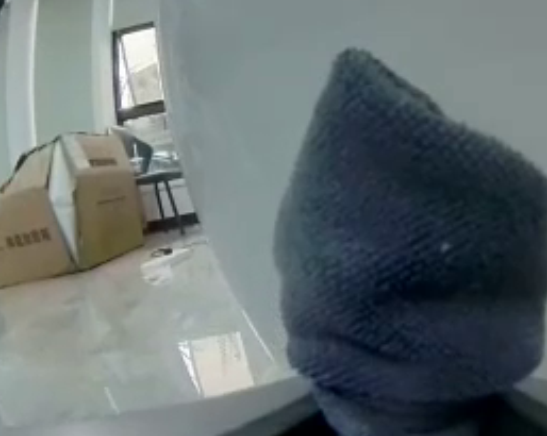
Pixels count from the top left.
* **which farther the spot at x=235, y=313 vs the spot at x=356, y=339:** The spot at x=235, y=313
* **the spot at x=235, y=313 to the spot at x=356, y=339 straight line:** 28 inches
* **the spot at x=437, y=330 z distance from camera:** 2 inches
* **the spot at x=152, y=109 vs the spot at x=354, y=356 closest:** The spot at x=354, y=356
